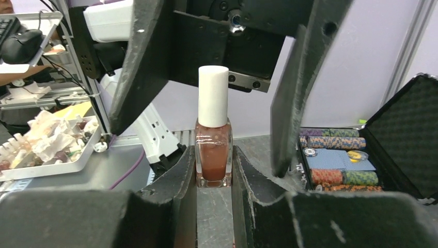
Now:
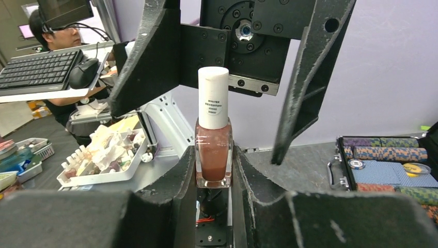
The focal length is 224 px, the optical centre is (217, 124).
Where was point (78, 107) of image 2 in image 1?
[10, 90]
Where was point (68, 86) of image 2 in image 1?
[1, 59]
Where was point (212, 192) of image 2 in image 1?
hidden
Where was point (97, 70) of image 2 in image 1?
[40, 43]
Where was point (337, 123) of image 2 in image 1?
hidden
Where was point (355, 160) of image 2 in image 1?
[309, 149]
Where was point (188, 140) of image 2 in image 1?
[153, 126]
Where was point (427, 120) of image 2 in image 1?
[364, 114]
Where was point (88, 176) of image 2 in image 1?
[27, 168]
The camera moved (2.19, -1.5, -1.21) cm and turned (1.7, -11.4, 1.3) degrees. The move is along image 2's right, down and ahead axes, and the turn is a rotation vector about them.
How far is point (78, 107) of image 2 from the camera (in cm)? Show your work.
Match in image 1: (10, 90)
Lens distortion: small
Without the rotation = (10, 90) rotated by (-1.7, 11.4, -1.3) degrees = (81, 105)
Disparity in x = 81 − 78 = 3 px, too small to triangulate
Depth by eye ≈ 125.1 cm
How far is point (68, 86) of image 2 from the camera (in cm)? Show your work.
Match in image 1: (1, 59)
Lens distortion: small
Without the rotation = (1, 59) rotated by (-1.7, 11.4, -1.3) degrees = (74, 79)
Disparity in y = 79 − 86 = -7 px, too small to triangulate
Depth by eye ≈ 59.5 cm
